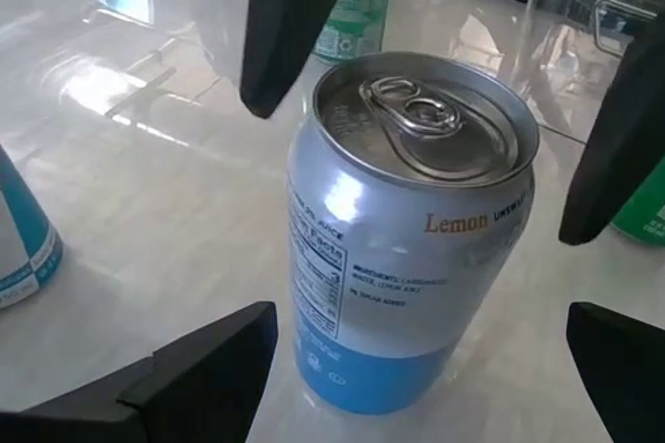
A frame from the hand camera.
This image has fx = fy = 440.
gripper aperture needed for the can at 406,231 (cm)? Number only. 5.6
